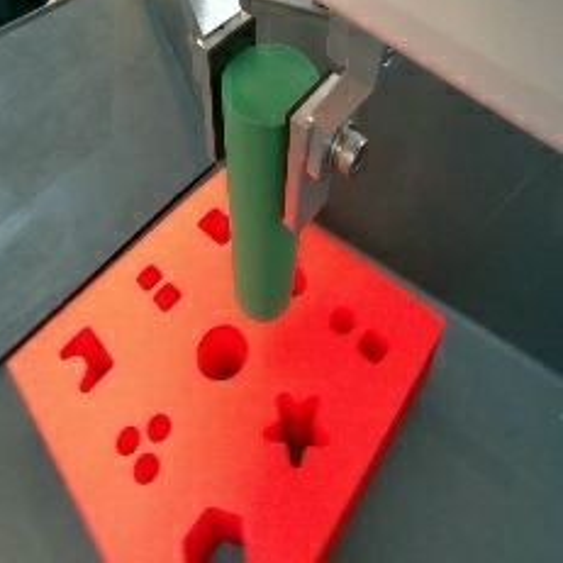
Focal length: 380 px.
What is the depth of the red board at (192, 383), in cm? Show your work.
Physical span ≈ 23.4 cm
Edge pixels: (67, 309), (365, 485)
Span in pixels = √((365 - 67)² + (485 - 309)²) = 346 px
Depth = focal length × physical span / span in pixels = 380 × 23.4 / 346 = 25.7 cm
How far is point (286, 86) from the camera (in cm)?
12.1
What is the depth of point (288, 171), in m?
0.119
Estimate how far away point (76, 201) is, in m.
0.392
